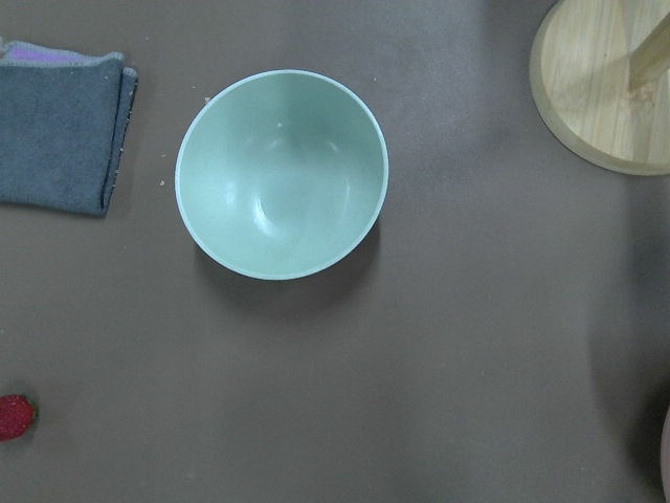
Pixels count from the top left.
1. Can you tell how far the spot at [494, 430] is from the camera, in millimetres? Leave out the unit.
316
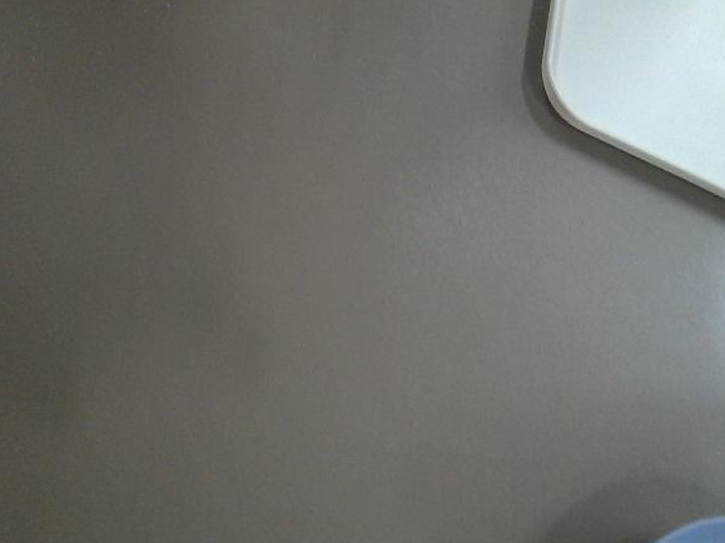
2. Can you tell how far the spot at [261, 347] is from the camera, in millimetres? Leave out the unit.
256
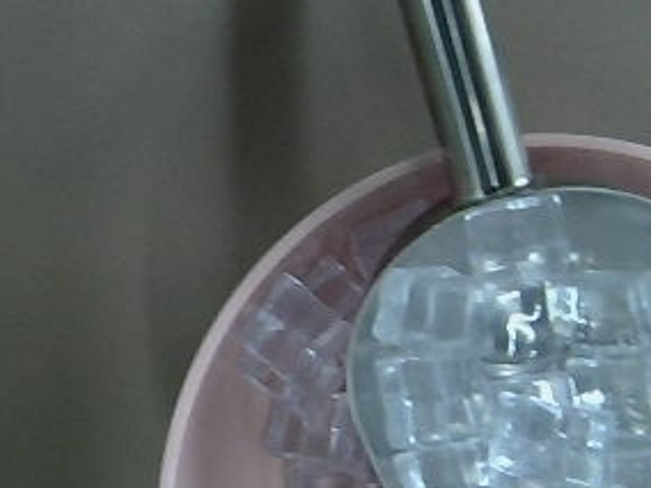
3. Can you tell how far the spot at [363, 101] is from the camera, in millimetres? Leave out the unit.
374
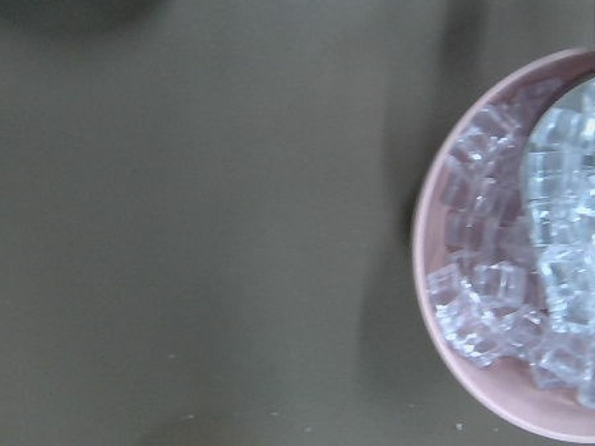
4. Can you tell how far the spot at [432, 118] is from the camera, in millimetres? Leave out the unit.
385
